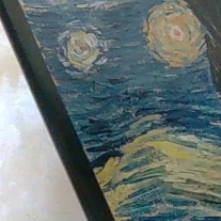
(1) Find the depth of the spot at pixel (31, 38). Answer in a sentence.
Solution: The spot at pixel (31, 38) appears at a camera distance of 9.6 cm.
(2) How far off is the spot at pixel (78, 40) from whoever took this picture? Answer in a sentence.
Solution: Seen from the camera, the spot at pixel (78, 40) lies at a depth of 9.6 cm.
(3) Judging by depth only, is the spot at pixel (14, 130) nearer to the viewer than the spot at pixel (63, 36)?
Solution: No
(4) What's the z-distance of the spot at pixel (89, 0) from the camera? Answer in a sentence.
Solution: The camera sees the spot at pixel (89, 0) at a depth of 9.6 cm.
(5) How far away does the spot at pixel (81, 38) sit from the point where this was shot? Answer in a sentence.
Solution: In camera coordinates, the spot at pixel (81, 38) has a depth of 9.6 cm.
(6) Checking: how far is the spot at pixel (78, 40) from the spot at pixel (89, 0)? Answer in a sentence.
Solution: distance from the spot at pixel (78, 40) to the spot at pixel (89, 0) is roughly 0.9 cm
